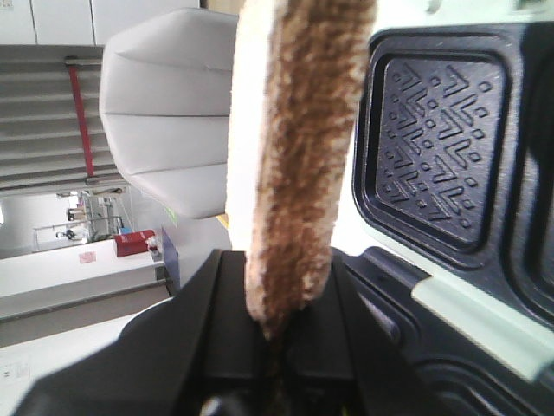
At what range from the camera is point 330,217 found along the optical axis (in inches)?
3.19

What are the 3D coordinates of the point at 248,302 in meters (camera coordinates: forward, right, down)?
(0.088, -0.006, 0.024)

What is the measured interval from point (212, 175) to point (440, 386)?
893mm

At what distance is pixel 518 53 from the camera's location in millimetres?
190

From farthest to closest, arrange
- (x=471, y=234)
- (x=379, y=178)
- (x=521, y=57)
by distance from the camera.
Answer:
(x=379, y=178) > (x=471, y=234) > (x=521, y=57)

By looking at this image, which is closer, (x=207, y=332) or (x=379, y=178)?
(x=207, y=332)

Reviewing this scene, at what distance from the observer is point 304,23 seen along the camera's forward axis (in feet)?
0.22

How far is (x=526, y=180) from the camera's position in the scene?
0.20 meters

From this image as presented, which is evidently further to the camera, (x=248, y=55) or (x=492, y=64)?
(x=492, y=64)

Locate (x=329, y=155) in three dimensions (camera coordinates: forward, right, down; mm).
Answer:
(76, 9, -6)

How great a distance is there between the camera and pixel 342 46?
6.9cm

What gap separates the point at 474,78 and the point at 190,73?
0.85m

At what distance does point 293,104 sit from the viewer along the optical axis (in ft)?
0.23

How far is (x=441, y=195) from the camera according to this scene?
248mm

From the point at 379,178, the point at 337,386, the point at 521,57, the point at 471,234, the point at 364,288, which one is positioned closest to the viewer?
the point at 337,386

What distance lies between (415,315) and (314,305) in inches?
6.69

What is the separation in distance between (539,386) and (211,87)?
931 mm

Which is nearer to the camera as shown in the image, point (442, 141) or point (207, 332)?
point (207, 332)

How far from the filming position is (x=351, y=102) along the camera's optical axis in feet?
0.24

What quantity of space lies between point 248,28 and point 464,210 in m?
0.16

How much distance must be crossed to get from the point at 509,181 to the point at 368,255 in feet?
0.37

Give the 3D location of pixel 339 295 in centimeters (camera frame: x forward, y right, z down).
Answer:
(9.2, 1.3, 2.3)

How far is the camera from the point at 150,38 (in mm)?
908
